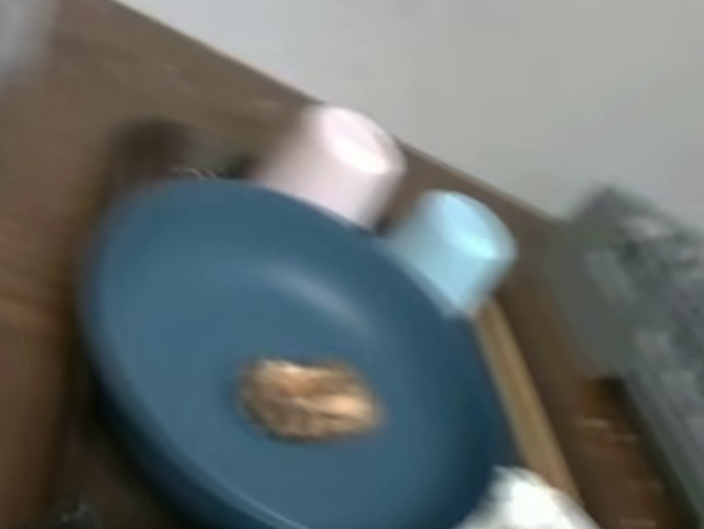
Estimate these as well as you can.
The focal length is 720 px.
Question: Tell me how far into the scene the big dark-blue round dish sits, measured from the camera. Reply in plain English.
Answer: The estimated depth of the big dark-blue round dish from the camera is 0.36 metres.

Question: Give your best guess for how wide the big dark-blue round dish is. Reply in plain English.
Answer: For the big dark-blue round dish, the width is 0.19 metres.

